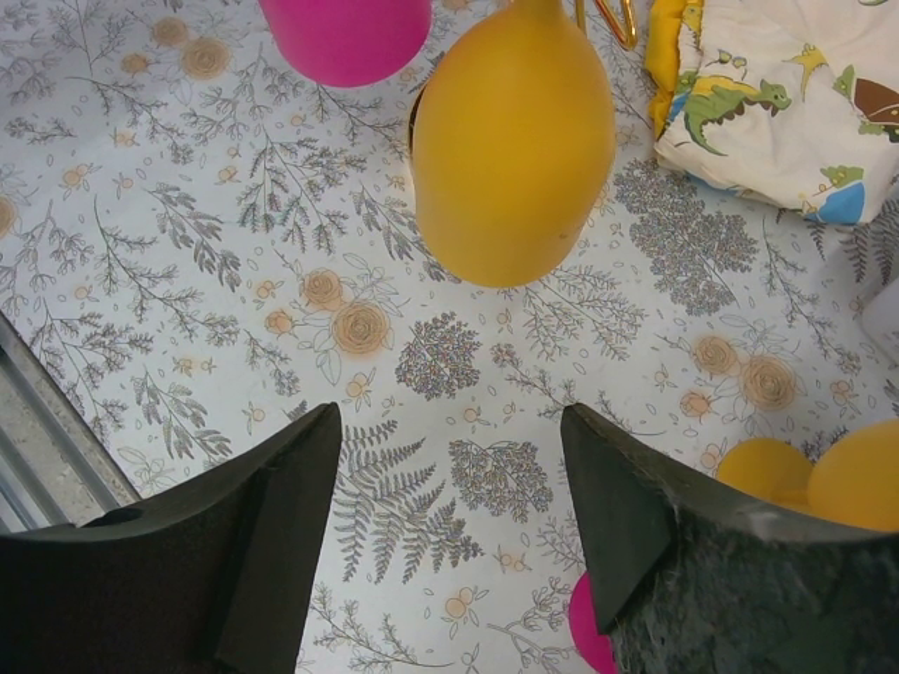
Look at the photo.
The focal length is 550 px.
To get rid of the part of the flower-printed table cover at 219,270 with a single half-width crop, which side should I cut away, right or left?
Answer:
left
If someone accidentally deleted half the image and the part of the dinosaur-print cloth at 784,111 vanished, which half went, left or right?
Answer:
right
